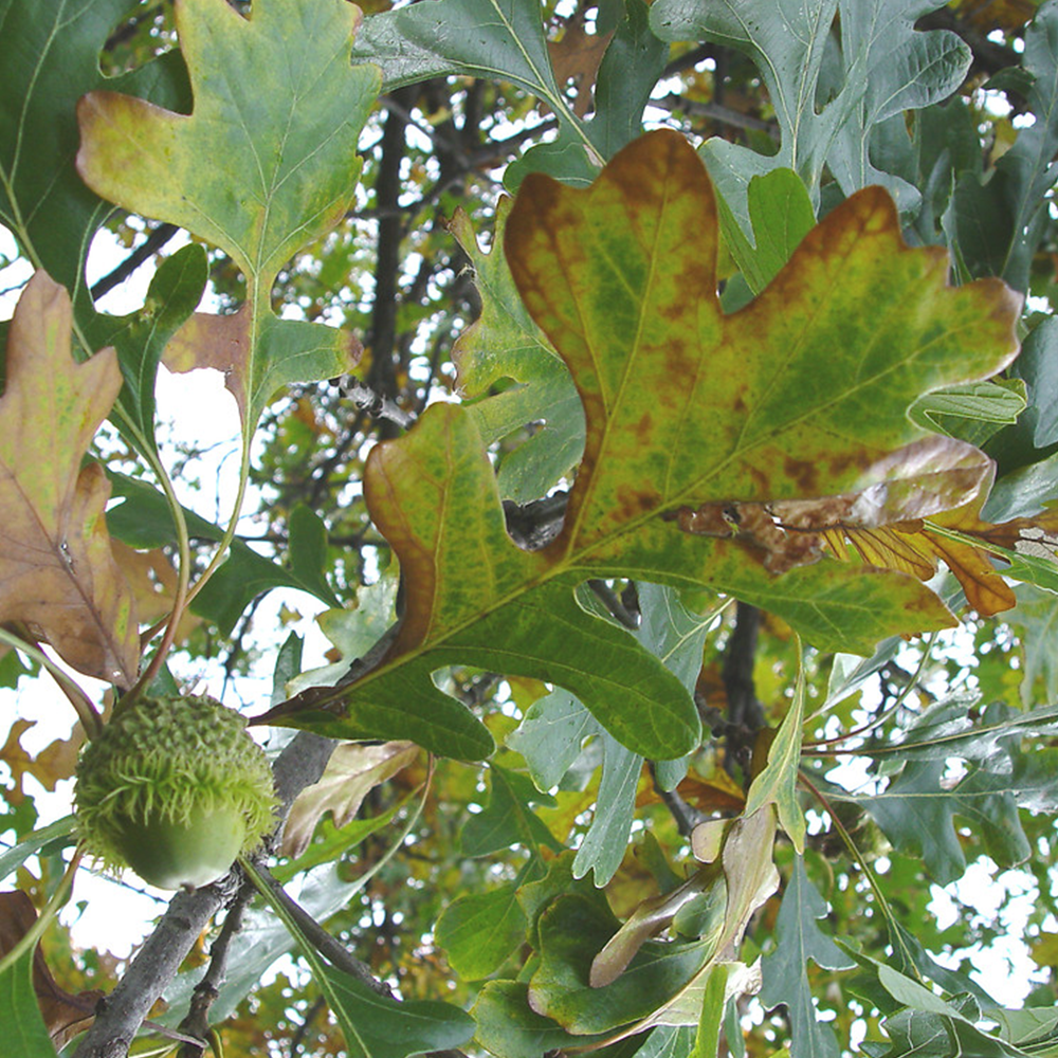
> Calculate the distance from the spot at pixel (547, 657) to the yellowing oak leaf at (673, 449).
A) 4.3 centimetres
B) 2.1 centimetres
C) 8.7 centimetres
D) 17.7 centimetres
A
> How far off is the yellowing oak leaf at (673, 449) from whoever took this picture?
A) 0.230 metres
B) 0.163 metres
A
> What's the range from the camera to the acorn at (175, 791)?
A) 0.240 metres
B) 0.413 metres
A
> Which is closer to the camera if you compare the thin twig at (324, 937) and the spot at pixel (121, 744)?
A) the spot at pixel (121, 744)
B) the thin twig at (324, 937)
A
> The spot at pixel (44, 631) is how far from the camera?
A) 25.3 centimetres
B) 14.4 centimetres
A
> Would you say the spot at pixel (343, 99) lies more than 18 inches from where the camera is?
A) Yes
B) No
B
